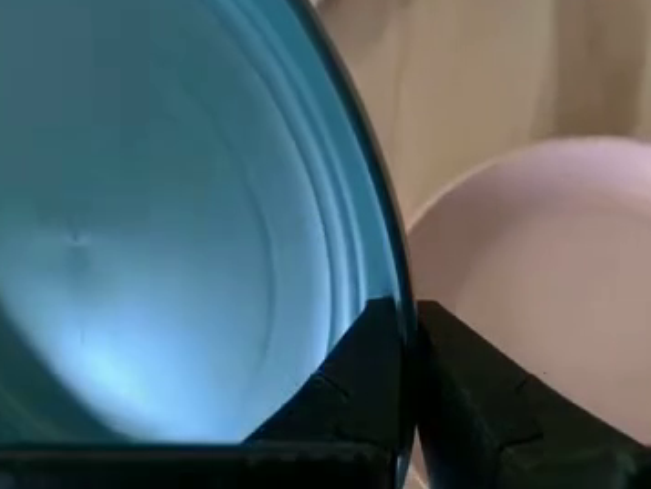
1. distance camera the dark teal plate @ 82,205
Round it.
15 centimetres
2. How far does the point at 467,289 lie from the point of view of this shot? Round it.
29 centimetres
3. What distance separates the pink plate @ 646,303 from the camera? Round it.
26 centimetres
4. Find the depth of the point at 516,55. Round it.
27 centimetres
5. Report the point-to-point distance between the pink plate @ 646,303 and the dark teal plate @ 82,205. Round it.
24 centimetres
